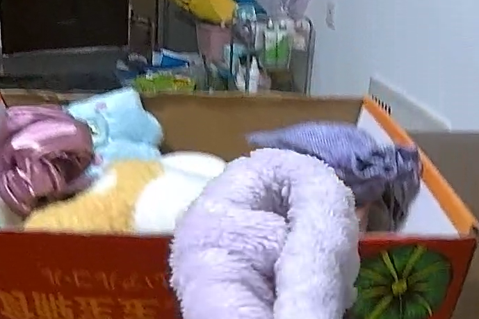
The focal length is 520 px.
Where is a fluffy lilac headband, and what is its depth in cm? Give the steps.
Position in the image: (268, 285)
Edges: (181, 306), (348, 306)
Span in pixels = 348 - 181 = 167 px
Real span ≈ 4.0 cm
Depth = focal length · real span / span in pixels = 520 · 4.0 / 167 = 12.5 cm
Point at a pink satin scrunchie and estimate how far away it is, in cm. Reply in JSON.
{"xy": [38, 153], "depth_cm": 26.6}
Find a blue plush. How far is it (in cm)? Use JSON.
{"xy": [118, 128], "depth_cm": 38.1}
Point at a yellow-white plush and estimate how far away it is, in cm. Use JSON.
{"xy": [118, 201], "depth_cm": 26.3}
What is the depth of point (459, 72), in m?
1.081
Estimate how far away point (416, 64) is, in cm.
125.7
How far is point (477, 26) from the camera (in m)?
1.002
